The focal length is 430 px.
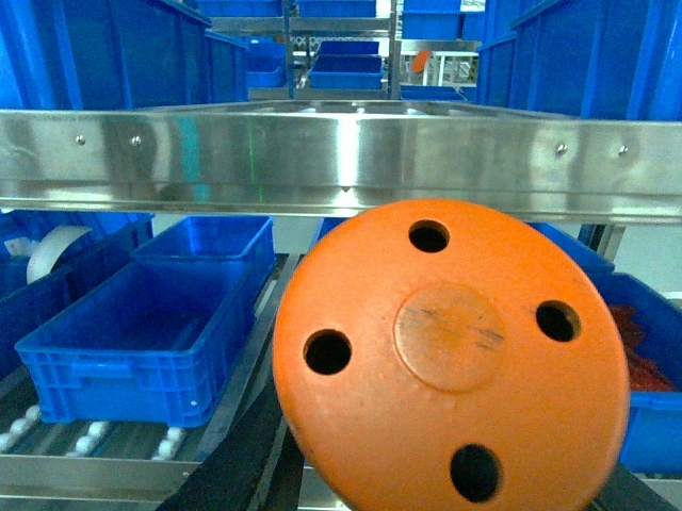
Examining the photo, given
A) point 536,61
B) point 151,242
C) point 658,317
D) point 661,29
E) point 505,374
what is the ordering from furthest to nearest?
point 151,242 → point 658,317 → point 536,61 → point 661,29 → point 505,374

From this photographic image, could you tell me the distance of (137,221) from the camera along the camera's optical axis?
1.43 metres

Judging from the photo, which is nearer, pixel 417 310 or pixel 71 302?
pixel 417 310

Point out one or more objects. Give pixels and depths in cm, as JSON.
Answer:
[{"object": "round orange cap", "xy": [448, 351], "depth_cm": 7.3}]

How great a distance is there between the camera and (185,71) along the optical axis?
29.20 inches

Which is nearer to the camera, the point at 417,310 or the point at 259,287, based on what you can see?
the point at 417,310

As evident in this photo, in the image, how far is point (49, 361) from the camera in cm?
71.9

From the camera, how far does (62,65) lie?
17.37 inches

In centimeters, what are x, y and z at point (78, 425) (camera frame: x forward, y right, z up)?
(78.8, -50.1, -29.6)

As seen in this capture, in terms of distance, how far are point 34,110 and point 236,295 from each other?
1.910 ft

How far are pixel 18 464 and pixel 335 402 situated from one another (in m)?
0.88

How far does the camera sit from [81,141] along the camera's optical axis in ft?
1.40

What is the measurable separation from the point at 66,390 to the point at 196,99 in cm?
57.0

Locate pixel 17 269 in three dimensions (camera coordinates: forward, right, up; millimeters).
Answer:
(1090, -849, -11)

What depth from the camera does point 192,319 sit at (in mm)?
1138

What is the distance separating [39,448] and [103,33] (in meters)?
0.69

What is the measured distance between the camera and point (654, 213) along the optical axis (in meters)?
0.42

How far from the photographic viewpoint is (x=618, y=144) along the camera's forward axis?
39.7cm
